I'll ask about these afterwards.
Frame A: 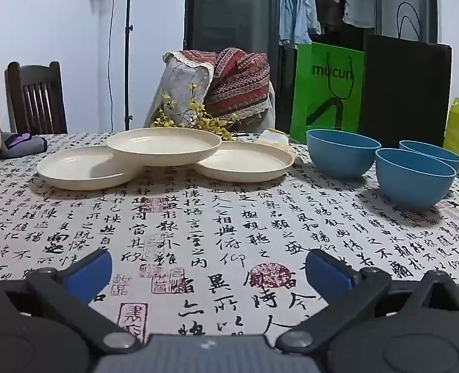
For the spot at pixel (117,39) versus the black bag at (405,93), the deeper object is the spot at pixel (117,39).
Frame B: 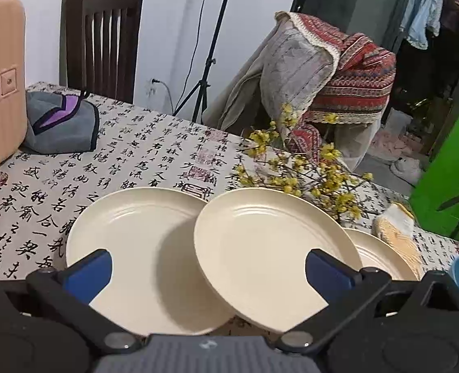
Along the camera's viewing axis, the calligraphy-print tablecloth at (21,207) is 318mm out.
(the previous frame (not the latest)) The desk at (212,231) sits 355mm from the camera.
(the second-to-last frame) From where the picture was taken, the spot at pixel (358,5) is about 2588mm away.
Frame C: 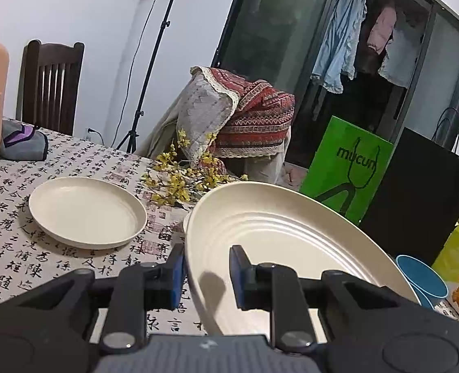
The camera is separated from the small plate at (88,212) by 492mm.
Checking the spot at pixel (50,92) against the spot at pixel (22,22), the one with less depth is the spot at pixel (22,22).
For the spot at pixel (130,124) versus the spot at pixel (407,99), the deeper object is the spot at pixel (407,99).
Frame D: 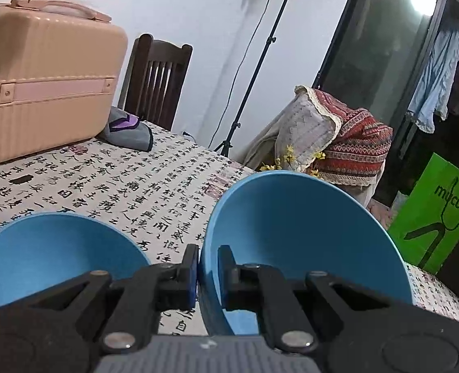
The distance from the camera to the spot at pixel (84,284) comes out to 84mm.
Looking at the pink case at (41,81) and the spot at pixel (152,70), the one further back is the spot at pixel (152,70).
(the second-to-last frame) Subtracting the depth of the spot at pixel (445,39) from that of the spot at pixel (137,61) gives -297mm.
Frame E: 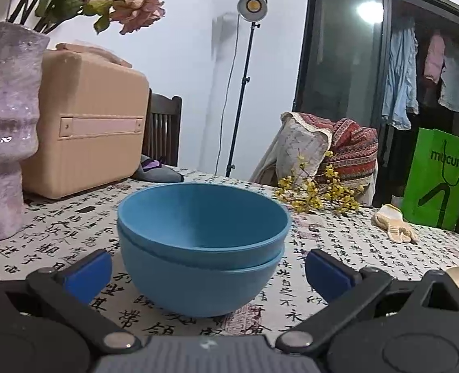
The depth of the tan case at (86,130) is 465mm.
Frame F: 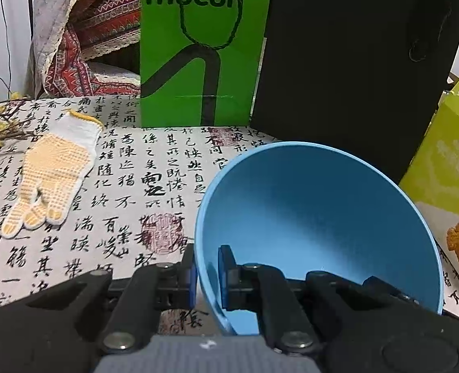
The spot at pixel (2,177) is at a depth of 332mm.
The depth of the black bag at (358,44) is 345mm.
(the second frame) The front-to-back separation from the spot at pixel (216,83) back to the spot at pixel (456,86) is 1283mm.
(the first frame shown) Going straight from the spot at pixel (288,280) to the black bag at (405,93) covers 705mm.
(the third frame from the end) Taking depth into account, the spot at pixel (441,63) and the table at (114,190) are 3008mm apart.
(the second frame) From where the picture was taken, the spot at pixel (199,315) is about 290mm away.
